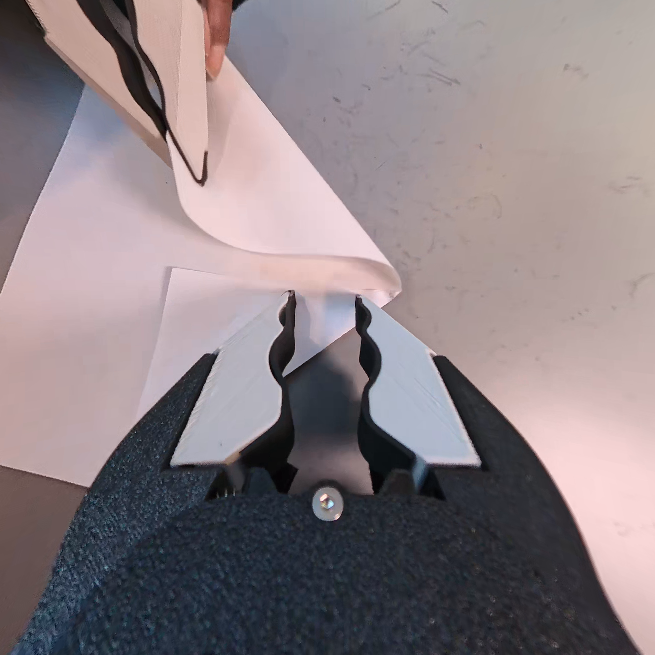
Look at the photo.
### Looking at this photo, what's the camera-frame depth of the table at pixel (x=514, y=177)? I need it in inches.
about 6.6 in

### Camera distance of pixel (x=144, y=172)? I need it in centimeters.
about 16.7 cm

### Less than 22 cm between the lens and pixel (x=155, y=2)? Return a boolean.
true

